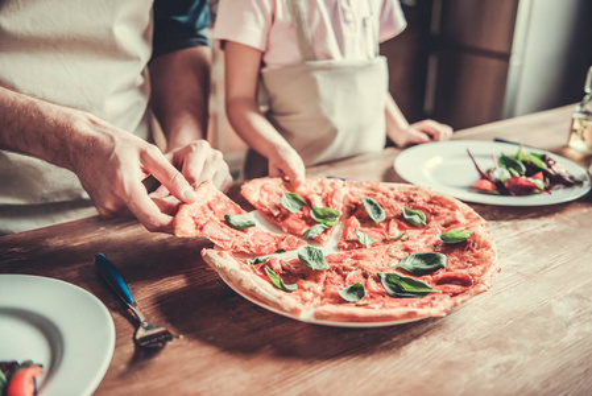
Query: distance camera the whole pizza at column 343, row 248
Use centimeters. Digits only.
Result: 79.9
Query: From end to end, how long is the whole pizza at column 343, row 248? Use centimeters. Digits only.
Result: 34.0
